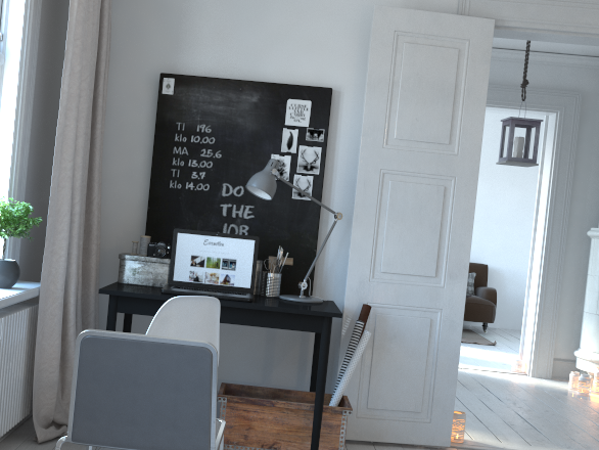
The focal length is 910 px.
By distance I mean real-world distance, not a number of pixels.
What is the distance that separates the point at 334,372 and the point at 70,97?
6.86 ft

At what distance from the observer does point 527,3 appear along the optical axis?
503cm

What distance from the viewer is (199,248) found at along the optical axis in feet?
15.2

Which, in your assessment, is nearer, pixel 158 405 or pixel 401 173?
pixel 158 405

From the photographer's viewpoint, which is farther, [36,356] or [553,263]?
[553,263]

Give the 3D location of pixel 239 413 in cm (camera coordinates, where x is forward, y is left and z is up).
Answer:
(444, 30, -93)

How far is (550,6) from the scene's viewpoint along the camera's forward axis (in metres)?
5.04

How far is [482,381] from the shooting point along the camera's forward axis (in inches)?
296

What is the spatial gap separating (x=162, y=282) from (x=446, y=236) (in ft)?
5.10

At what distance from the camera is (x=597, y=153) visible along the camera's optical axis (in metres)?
8.15

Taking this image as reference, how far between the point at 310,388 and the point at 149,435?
7.28ft

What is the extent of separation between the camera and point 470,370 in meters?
8.08

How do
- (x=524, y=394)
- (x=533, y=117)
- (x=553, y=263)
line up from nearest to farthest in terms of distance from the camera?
(x=524, y=394)
(x=553, y=263)
(x=533, y=117)

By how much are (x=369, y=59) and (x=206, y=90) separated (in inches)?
35.1

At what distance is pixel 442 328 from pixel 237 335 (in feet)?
3.67

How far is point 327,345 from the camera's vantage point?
432 centimetres

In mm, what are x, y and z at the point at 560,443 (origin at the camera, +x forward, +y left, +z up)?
(5523, -1552, -1303)

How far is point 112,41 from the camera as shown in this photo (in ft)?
16.4

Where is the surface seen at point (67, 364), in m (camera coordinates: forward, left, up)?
(4.35, 1.13, -0.68)

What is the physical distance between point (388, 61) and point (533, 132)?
6.39ft

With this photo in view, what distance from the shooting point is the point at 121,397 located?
8.77 feet

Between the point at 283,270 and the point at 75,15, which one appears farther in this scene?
the point at 283,270

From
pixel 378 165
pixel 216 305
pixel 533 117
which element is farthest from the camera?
pixel 533 117
